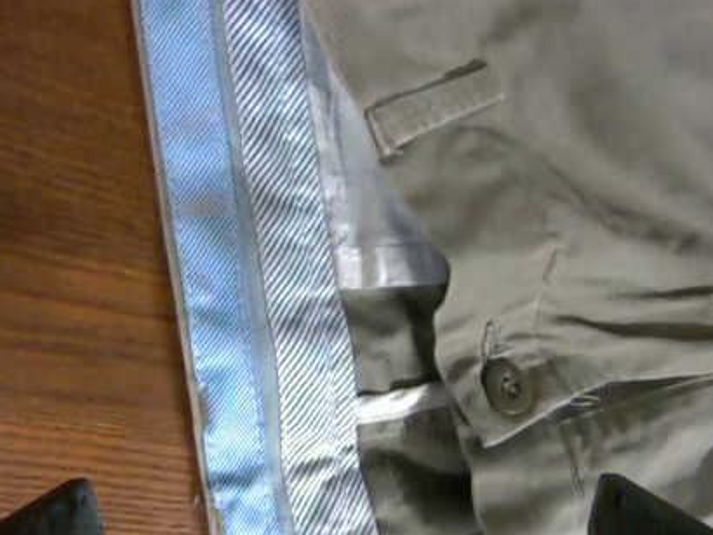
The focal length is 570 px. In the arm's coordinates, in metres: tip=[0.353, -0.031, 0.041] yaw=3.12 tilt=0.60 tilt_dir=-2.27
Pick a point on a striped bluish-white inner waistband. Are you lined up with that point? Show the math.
Striped bluish-white inner waistband: at (233, 343)
Going straight down, the gripper lands at: (266, 440)
Offset right in the picture ≈ -0.009 m
Offset up in the picture ≈ 0.025 m
Picture right, in the arm's axes = (cos(yaw), sin(yaw)) = (cos(3.12), sin(3.12)) = (-1.000, 0.022)
Picture up, in the arm's axes = (-sin(yaw), cos(yaw)) = (-0.022, -1.000)
Move = offset right * picture right + offset up * picture up = -0.009 * (-1.000, 0.022) + 0.025 * (-0.022, -1.000) = (0.008, -0.025) m
Goal = tip + move = (0.353, -0.031) + (0.008, -0.025) = (0.361, -0.056) m
Distance to move = sqrt(0.008^2 + (-0.025)^2) = 0.026 m
Lined up (within 0.02 m)? 0.026 >= 0.02, so no
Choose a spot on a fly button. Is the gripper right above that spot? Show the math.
Fly button: at (505, 386)
Going straight down, the gripper lands at: (266, 440)
Offset right in the picture ≈ 0.068 m
Offset up in the picture ≈ 0.011 m
Picture right, in the arm's axes = (cos(yaw), sin(yaw)) = (cos(3.12), sin(3.12)) = (-1.000, 0.022)
Picture up, in the arm's axes = (-sin(yaw), cos(yaw)) = (-0.022, -1.000)
Move = offset right * picture right + offset up * picture up = 0.068 * (-1.000, 0.022) + 0.011 * (-0.022, -1.000) = (-0.068, -0.010) m
Goal = tip + move = (0.353, -0.031) + (-0.068, -0.010) = (0.285, -0.041) m
Distance to move = sqrt((-0.068)^2 + (-0.010)^2) = 0.069 m
Lined up (within 0.02 m)? 0.069 >= 0.02, so no
